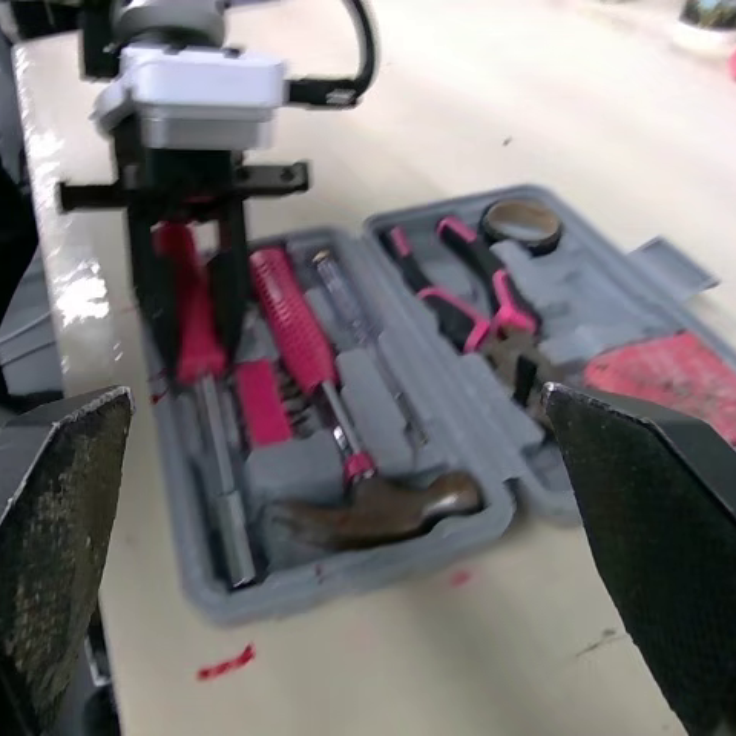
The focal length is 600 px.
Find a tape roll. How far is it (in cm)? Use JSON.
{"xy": [519, 227], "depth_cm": 32.9}
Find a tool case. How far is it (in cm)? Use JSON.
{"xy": [396, 571], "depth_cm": 20.0}
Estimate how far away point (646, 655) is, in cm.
7.5
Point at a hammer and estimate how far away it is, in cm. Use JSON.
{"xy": [296, 345], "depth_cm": 27.6}
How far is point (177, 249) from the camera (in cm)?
28.2
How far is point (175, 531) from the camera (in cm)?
22.3
